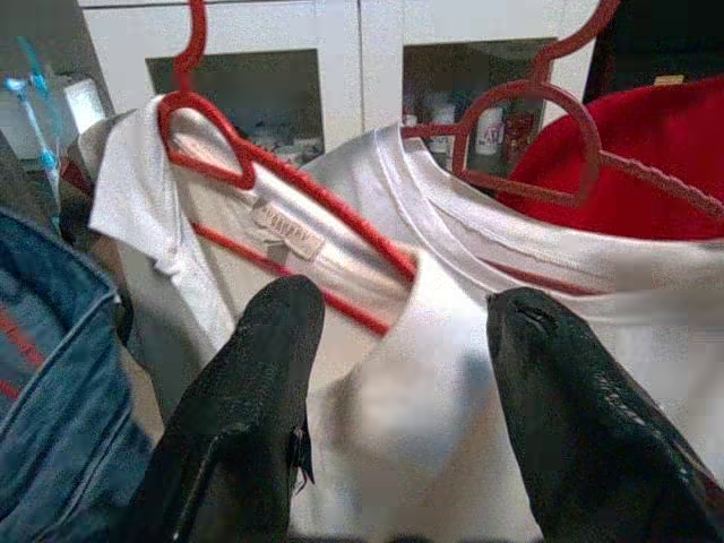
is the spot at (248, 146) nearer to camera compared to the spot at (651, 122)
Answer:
yes
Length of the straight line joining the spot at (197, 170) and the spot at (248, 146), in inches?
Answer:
That's roughly 1.4 inches.
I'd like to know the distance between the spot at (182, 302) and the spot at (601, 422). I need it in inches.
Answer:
8.6 inches
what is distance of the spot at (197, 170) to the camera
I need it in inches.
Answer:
About 8.8 inches.
